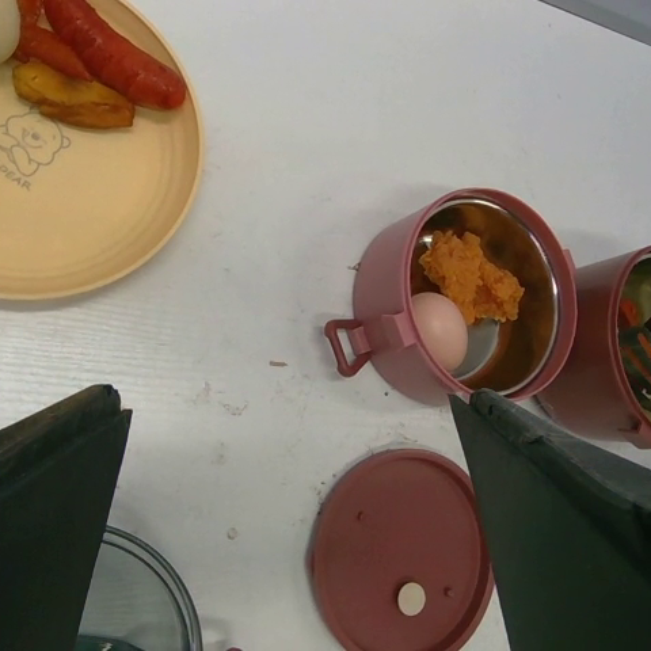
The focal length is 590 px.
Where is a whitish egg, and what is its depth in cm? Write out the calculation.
Pixel: (437, 318)
Endpoints: (427, 291), (457, 367)
Size in the image = √((457 − 427)² + (367 − 291)²) = 82 px
True size ≈ 5.6 cm
Depth = focal length × true size ÷ size in the image = 590 × 5.6 ÷ 82 = 40.3 cm
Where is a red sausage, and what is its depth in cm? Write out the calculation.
Pixel: (126, 68)
Endpoints: (94, 75), (124, 38)
Size in the image = √((124 − 94)² + (75 − 38)²) = 48 px
True size ≈ 2.8 cm
Depth = focal length × true size ÷ size in the image = 590 × 2.8 ÷ 48 = 34.4 cm
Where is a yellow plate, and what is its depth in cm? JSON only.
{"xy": [73, 213], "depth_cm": 34.4}
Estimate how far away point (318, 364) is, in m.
0.40
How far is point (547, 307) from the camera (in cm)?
43.1
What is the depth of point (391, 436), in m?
0.42
